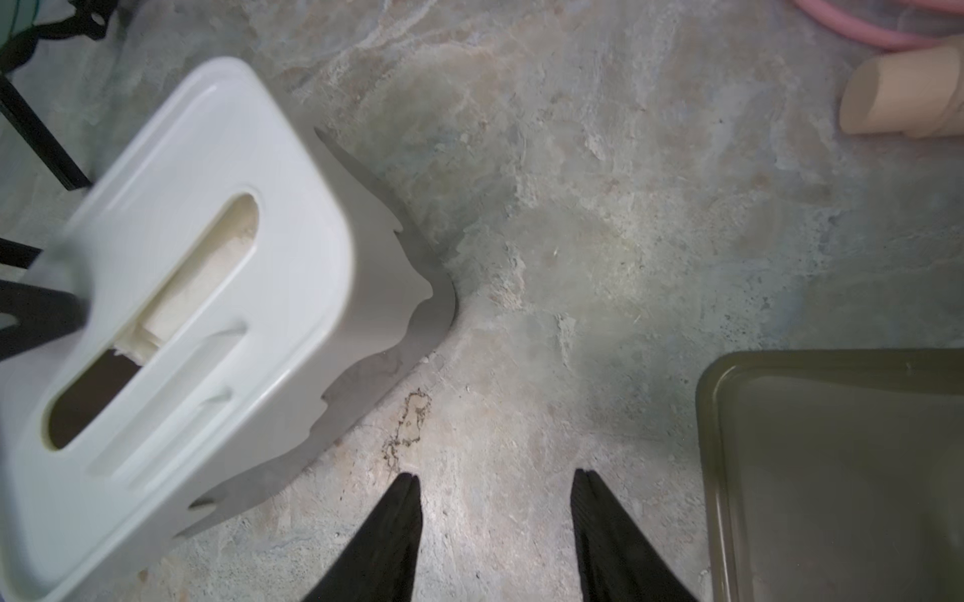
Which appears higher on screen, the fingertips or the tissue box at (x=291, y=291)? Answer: The tissue box at (x=291, y=291).
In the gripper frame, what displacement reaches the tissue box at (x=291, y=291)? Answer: 6.1 cm left, then 4.4 cm up, then 2.9 cm forward.
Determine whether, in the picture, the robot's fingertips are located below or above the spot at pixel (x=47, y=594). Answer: Above.
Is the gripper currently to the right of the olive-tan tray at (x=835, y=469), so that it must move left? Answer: No.
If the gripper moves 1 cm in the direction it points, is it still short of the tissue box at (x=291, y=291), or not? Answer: Yes.
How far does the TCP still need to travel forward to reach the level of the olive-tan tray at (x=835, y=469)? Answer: 2.1 cm.
